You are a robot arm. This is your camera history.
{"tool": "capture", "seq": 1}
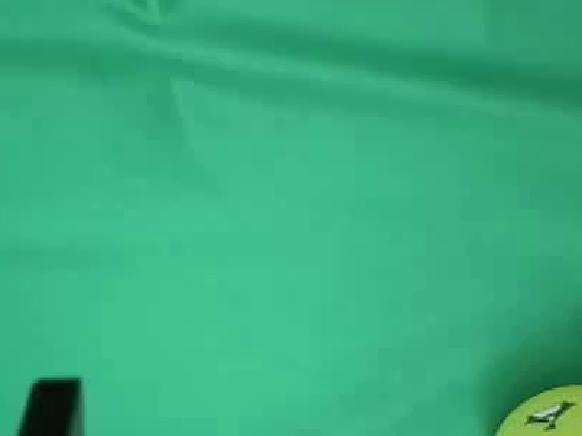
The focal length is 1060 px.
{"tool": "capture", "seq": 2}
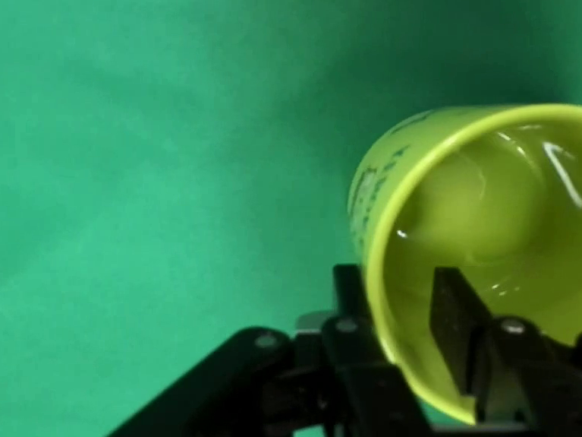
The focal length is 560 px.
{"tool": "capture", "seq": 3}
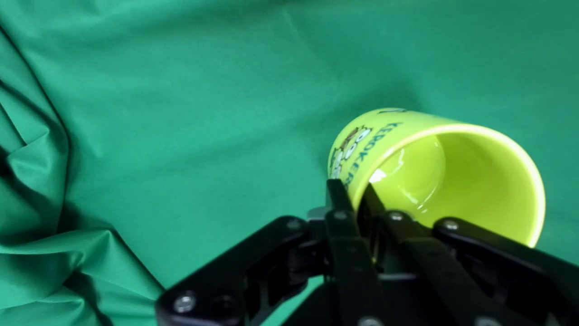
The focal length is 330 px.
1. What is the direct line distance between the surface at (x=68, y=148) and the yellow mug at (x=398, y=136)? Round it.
Around 10 inches
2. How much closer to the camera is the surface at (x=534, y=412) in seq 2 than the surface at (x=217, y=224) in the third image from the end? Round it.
16 inches
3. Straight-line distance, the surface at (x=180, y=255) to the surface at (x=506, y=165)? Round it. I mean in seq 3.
Around 9 inches
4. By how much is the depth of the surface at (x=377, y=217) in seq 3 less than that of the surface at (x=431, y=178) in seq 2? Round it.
4 inches
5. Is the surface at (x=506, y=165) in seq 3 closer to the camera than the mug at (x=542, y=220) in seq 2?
Yes
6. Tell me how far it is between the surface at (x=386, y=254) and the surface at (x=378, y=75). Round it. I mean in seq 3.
Around 6 inches
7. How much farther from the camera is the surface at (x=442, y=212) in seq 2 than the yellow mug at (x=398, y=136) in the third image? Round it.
3 inches
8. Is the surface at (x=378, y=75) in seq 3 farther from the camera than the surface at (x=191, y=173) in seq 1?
No
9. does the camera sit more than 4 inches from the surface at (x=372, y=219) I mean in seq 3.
Yes
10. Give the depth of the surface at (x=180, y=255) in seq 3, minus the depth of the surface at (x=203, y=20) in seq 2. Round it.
2 inches
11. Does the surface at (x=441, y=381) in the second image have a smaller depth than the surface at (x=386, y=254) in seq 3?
No
